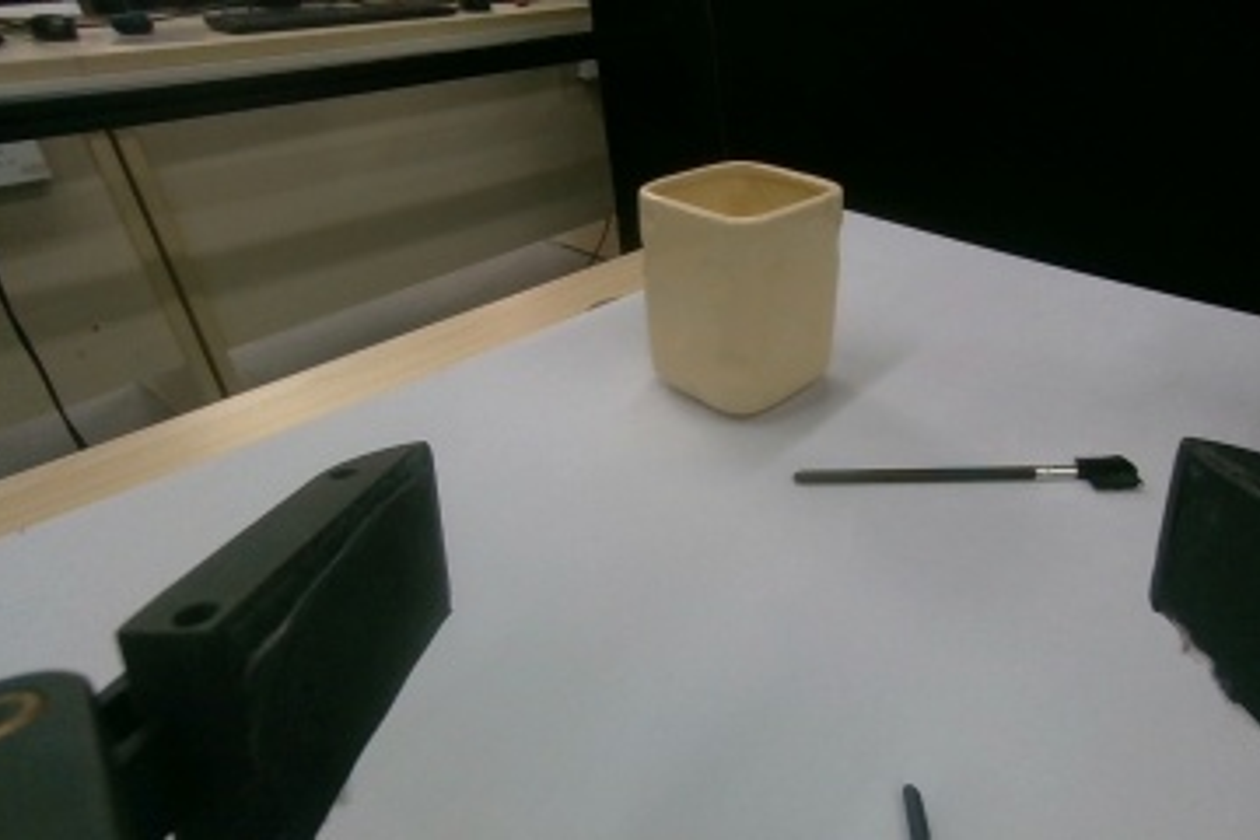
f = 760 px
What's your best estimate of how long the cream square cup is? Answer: About 14.0 cm, I think.
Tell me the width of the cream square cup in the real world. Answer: It measures about 9.9 cm.
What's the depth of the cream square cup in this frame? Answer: Roughly 35.0 cm.
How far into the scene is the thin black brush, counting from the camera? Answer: Around 35.5 cm.
